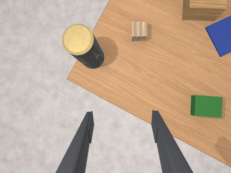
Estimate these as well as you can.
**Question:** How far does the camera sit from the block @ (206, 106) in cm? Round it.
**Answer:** 39 centimetres

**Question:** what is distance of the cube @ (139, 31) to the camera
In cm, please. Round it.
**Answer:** 41 centimetres

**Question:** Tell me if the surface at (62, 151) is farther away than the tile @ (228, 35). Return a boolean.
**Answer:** True

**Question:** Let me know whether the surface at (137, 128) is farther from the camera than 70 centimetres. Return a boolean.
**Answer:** True

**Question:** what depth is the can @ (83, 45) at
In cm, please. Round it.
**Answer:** 31 centimetres

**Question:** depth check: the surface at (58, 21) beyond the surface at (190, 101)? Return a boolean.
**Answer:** True

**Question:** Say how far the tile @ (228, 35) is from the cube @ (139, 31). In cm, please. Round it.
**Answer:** 20 centimetres

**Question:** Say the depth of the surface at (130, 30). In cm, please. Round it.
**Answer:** 45 centimetres

